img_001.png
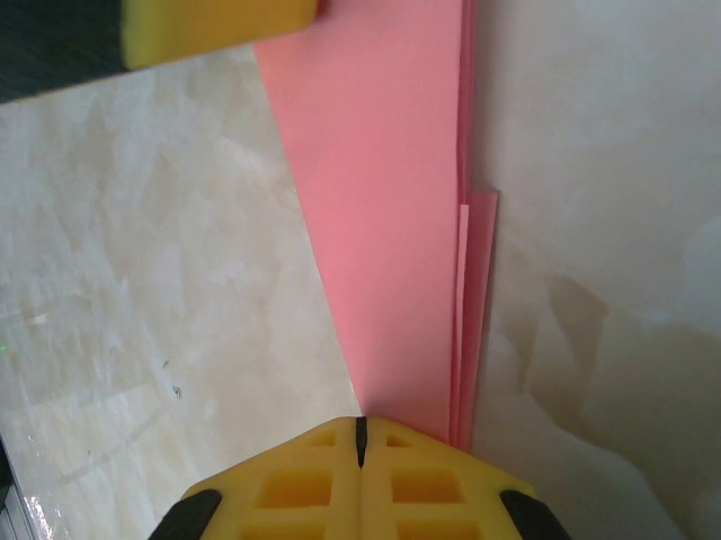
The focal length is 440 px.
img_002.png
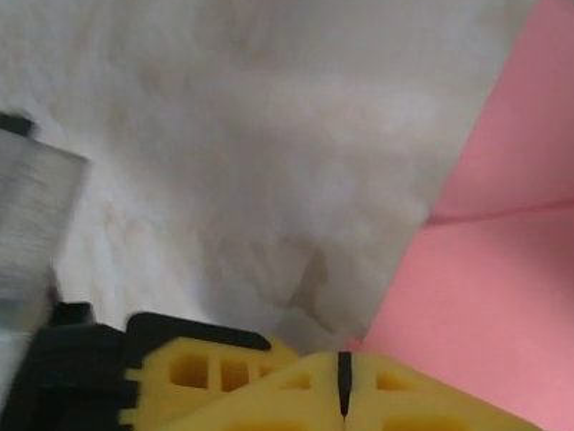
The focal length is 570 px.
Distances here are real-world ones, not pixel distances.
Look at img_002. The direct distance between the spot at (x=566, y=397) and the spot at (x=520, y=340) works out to 14 millimeters.
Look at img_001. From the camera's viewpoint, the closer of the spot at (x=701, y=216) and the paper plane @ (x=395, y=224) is the spot at (x=701, y=216).
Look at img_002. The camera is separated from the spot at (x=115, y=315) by 306 millimeters.
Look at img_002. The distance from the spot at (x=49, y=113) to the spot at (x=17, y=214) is 288 millimeters.
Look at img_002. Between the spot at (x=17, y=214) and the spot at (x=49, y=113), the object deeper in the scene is the spot at (x=49, y=113).
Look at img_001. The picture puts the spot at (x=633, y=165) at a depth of 64 millimeters.
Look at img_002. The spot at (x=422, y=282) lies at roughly 138 millimeters from the camera.
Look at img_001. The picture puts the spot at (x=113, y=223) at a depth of 158 millimeters.
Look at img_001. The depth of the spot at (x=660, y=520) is 65 millimeters.
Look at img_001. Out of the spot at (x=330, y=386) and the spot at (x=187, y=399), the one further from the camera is the spot at (x=187, y=399).
